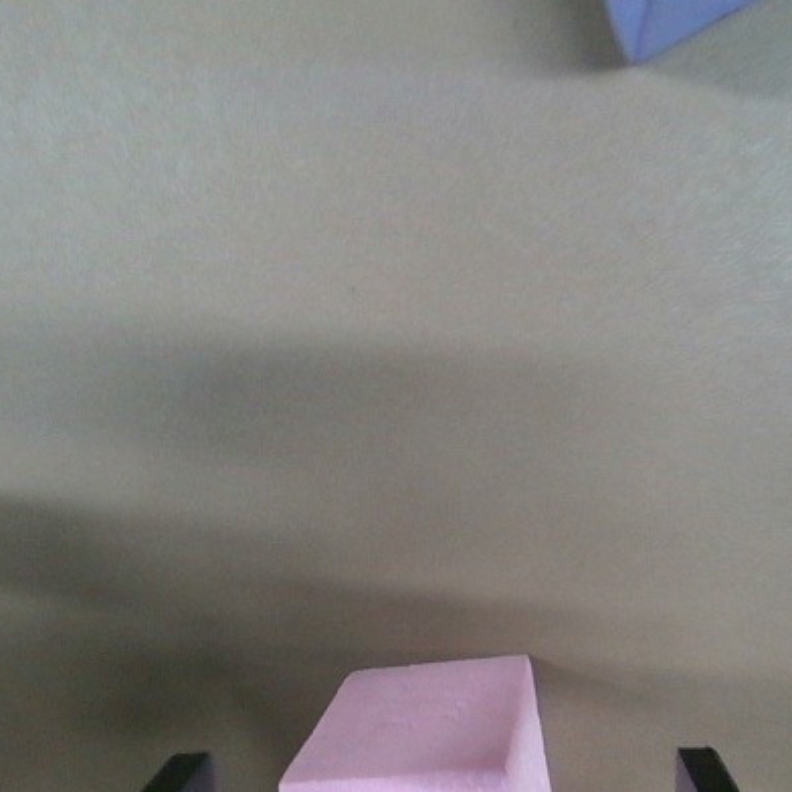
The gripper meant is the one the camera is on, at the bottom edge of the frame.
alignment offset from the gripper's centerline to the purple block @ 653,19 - Right by 4.6 centimetres, up by 16.0 centimetres
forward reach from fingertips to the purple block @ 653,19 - 2.9 centimetres
